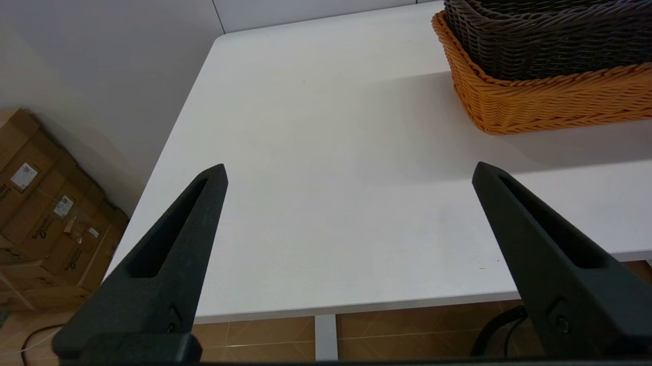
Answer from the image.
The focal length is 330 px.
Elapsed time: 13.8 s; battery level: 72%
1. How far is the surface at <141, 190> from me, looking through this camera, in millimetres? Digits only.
1048
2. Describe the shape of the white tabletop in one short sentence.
The white tabletop is flat and rectangular.
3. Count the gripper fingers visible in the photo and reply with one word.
Two
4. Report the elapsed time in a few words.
13.8 s elapsed
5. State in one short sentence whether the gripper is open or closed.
The gripper is open.
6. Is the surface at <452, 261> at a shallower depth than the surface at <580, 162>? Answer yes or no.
yes
